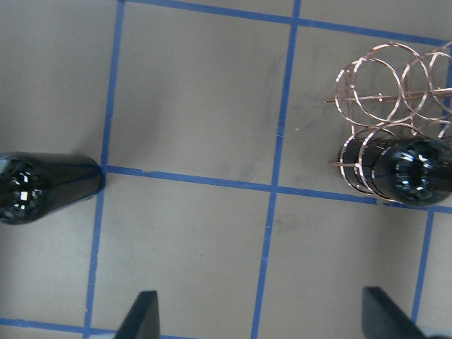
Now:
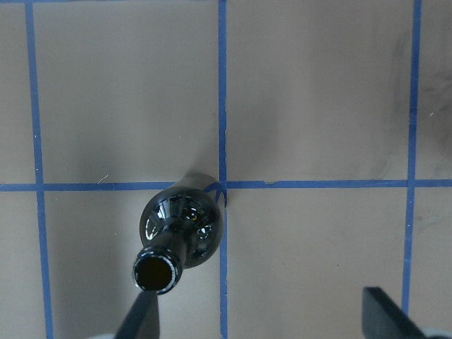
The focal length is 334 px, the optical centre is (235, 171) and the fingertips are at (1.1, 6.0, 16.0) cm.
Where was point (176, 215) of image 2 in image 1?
[5, 174]
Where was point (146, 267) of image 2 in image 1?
out of view
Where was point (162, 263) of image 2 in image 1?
out of view
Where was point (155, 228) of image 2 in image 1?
out of view
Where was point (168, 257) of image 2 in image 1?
out of view
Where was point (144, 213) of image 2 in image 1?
out of view
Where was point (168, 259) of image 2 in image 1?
out of view
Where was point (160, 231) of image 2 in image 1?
out of view
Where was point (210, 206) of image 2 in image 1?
[46, 175]
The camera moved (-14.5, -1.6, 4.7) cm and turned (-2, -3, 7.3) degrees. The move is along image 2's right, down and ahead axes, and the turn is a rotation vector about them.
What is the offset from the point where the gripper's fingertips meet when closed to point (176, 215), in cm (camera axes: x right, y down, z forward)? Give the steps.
Match in image 1: (5, 174)
Lens distortion: small
Corrected for the turn = (5, 174) rotated by (2, 3, -7.3) degrees = (32, 190)
Disparity in x = 32 - 176 = -144 px
Pixels from centre = 32 - 235 = -203 px
Depth = (focal length * move right - pixels from centre * move ahead) / disparity = (334 * (-14.5) - (-203) * 4.7) / (-144) = (-4843 - (-954.1)) / (-144) = -3888.9 / (-144) = 27.0 cm
Right of the camera = (x - centre x) * depth / focal length = (176 - 235) * 27.0 / 334 = -4.8 cm
Down from the camera = (y - centre y) * depth / focal length = (215 - 171) * 27.0 / 334 = 3.6 cm
From the fingertips = (right, down, depth) - fingertips = (-4.8, 3.6, 27.0) - (1.1, 6.0, 16.0) = (-5.9, -2.4, 11.0) cm
Is that point where the fingertips would close? no
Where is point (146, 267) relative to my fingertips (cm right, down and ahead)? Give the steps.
Match in image 1: out of view, so can't triangulate
Depth: about 19.1 cm
Right of the camera = (x - centre x) * depth / focal length = (146 - 235) * 19.1 / 334 = -5.1 cm
Down from the camera = (y - centre y) * depth / focal length = (267 - 171) * 19.1 / 334 = 5.5 cm
From the fingertips = (right, down, depth) - fingertips = (-5.1, 5.5, 19.1) - (1.1, 6.0, 16.0) = (-6.2, -0.5, 3.1) cm
Is that point where the fingertips would close? no
